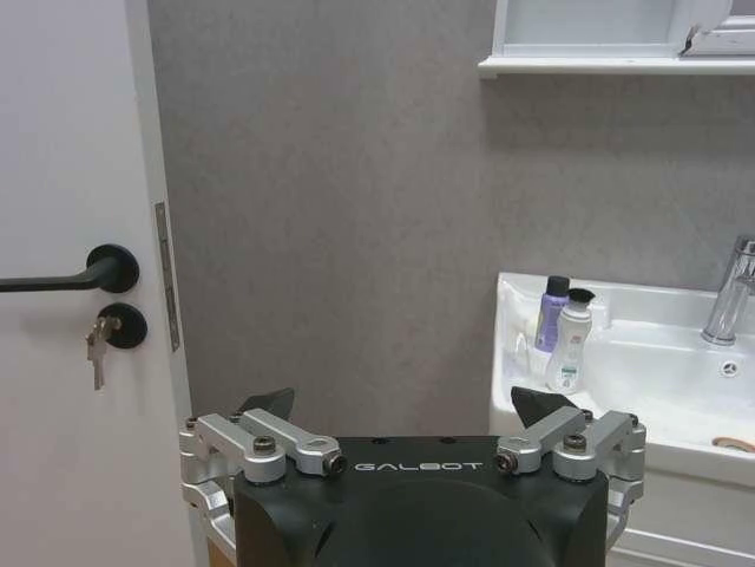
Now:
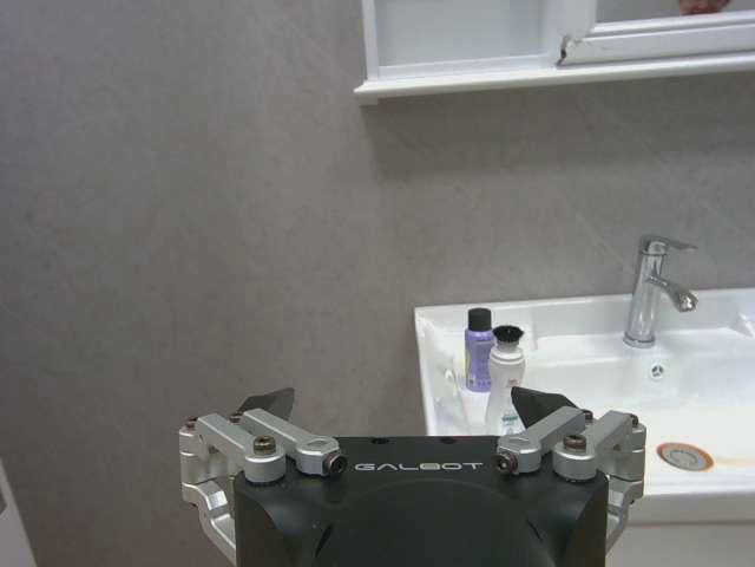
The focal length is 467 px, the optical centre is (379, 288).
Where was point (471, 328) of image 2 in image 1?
[548, 293]
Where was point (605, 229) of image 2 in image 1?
[704, 224]
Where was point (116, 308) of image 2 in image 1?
[243, 234]
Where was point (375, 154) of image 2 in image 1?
[487, 125]
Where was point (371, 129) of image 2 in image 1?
[486, 101]
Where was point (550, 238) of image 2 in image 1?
[644, 225]
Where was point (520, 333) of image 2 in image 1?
[592, 296]
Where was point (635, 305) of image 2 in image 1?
[719, 302]
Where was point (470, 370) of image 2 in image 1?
[540, 330]
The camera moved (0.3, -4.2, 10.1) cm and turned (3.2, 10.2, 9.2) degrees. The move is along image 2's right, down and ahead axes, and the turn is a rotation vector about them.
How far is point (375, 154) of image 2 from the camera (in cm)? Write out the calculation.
Match in image 1: (487, 125)
Lens distortion: small
Corrected for the turn = (487, 125) rotated by (-3.2, -10.2, -9.2) degrees = (377, 149)
Parallax in y = 149 - 154 = -5 px, too small to triangulate
Estimated depth ~ 81.1 cm
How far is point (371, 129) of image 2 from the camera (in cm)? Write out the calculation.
Match in image 1: (486, 101)
Lens distortion: small
Corrected for the turn = (486, 101) rotated by (-3.2, -10.2, -9.2) degrees = (372, 126)
Parallax in y = 126 - 129 = -3 px, too small to triangulate
Estimated depth ~ 79.9 cm
